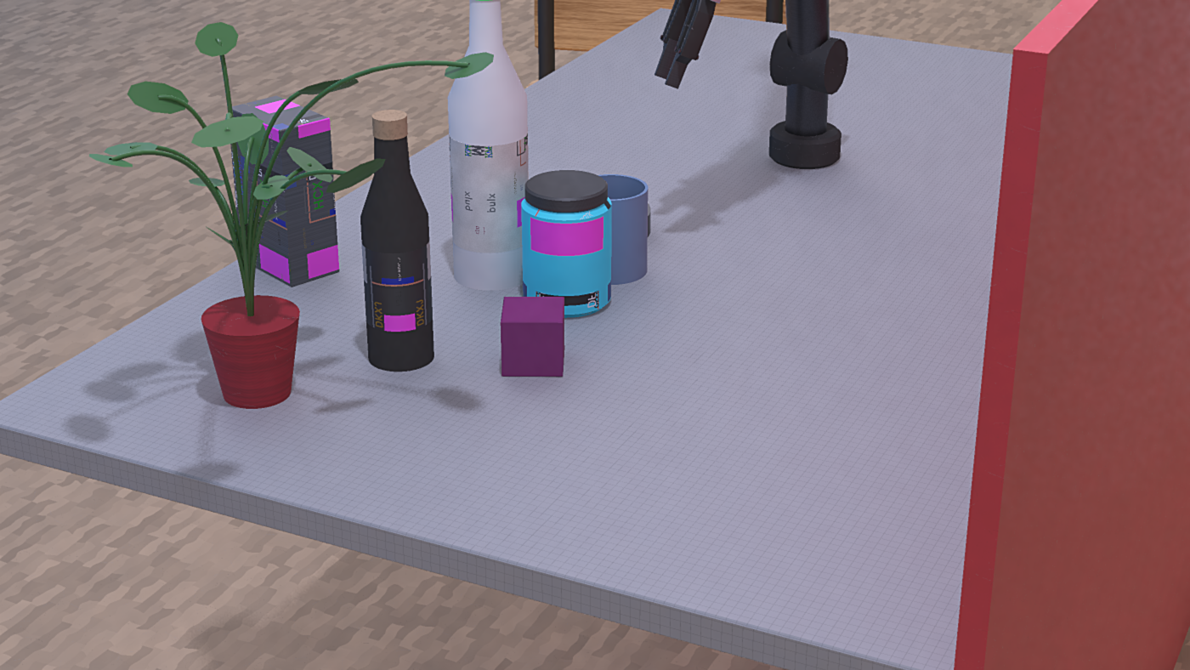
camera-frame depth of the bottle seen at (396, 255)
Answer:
Roughly 1.66 meters.
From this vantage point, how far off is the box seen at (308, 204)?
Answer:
Around 1.86 meters.
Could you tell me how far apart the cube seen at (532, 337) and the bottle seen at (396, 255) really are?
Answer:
They're about 0.14 meters apart.
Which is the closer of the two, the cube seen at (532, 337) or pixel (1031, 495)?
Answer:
It's pixel (1031, 495).
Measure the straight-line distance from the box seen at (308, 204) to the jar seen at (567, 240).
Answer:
roughly 0.27 meters
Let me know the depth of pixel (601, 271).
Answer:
1.81 meters, roughly.
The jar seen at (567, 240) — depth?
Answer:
Roughly 1.77 meters.
